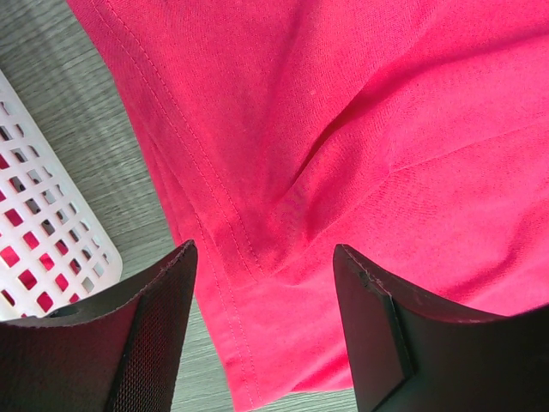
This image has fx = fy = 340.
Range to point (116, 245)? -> It's 203 millimeters away.
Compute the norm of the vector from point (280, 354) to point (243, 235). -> Roughly 91 millimeters in a straight line.
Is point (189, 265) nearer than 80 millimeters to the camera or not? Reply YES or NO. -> NO.
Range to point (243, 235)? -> Maybe 187 millimeters.
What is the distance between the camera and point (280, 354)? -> Depth: 222 millimeters.
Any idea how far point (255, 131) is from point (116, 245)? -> Around 112 millimeters.
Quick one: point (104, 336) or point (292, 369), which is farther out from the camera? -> Farther: point (292, 369)
